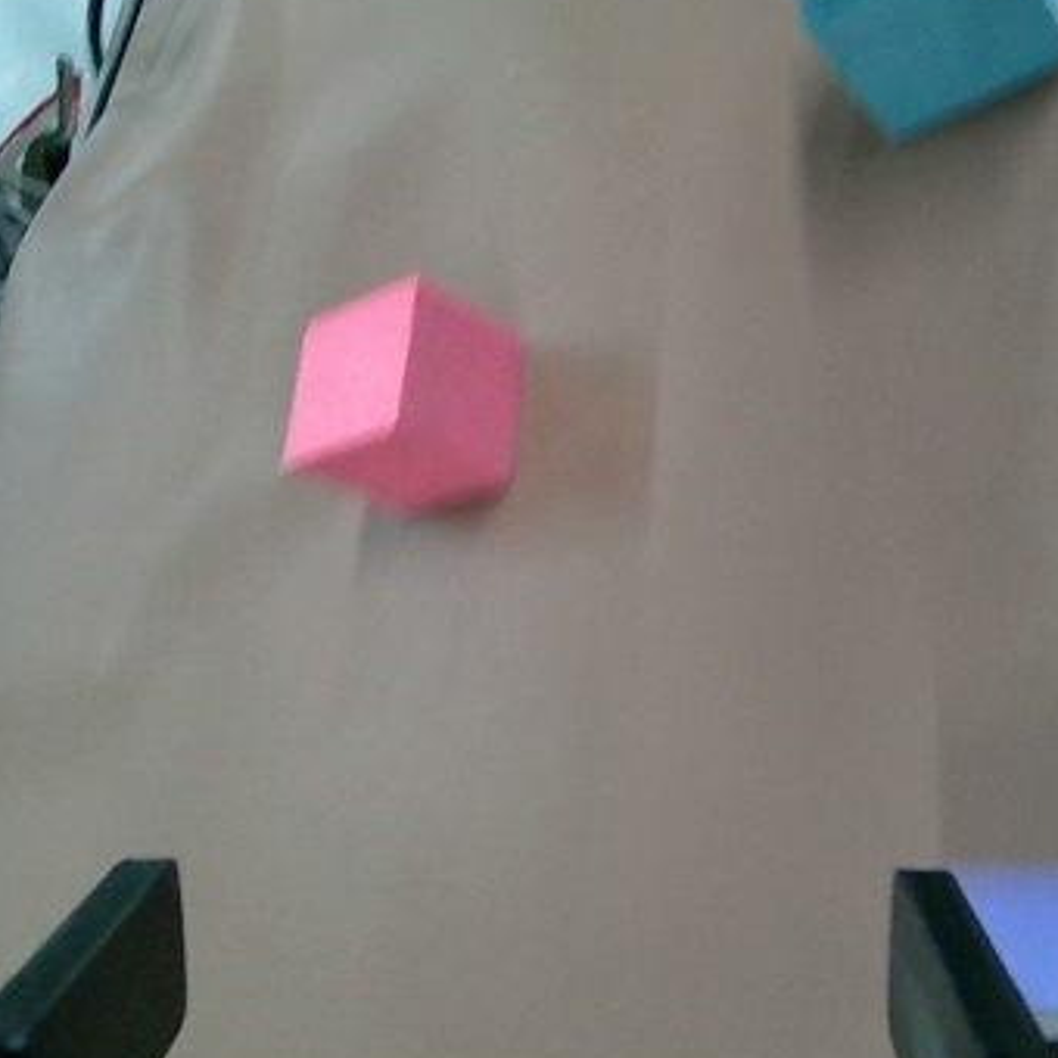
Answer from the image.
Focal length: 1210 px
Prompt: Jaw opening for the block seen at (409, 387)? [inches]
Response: approx. 3.1 in

